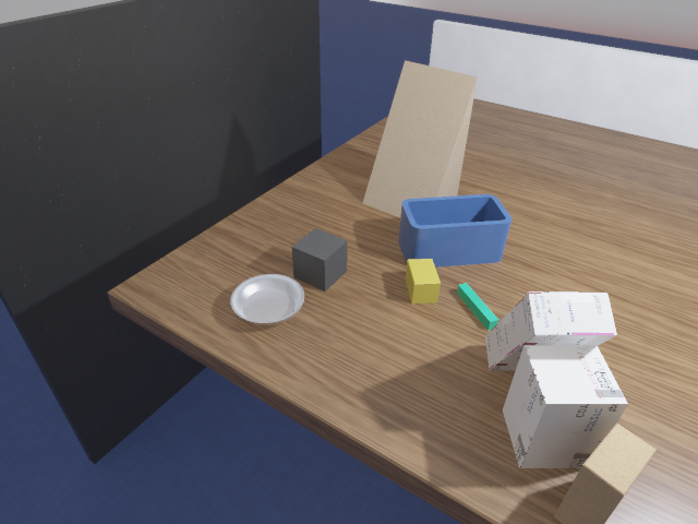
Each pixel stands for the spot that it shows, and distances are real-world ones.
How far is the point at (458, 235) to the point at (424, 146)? 15.4 centimetres
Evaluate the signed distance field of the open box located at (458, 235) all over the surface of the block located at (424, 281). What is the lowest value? 1.9 centimetres
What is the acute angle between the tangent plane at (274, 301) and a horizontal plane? 0°
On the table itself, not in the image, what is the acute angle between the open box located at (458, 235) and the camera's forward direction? 81°
